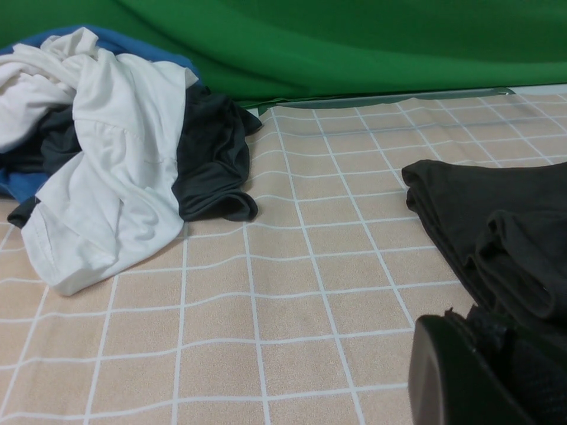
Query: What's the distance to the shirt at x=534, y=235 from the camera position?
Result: approximately 34.1 cm
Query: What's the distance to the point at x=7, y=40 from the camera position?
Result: approximately 57.9 cm
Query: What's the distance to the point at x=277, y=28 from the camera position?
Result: approximately 60.0 cm
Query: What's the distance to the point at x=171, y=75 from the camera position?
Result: approximately 49.4 cm
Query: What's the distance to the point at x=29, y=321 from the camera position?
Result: approximately 33.3 cm
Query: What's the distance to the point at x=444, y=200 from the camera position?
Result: approximately 41.0 cm
